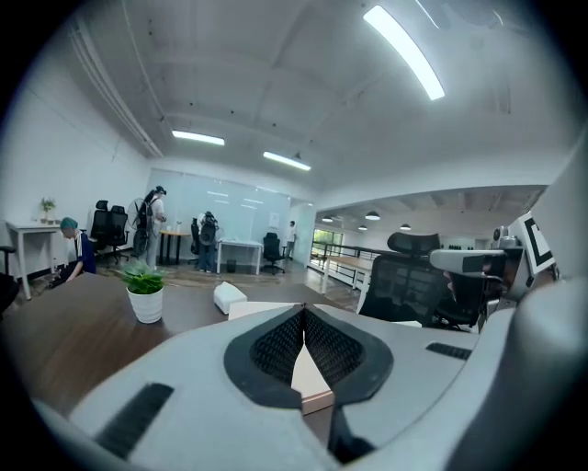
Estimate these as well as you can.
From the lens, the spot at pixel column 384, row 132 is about 2.53 m away.
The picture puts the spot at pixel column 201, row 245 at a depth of 2.71 m.
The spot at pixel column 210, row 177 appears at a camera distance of 3.33 m.
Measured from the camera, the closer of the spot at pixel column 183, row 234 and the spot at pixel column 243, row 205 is the spot at pixel column 183, row 234.
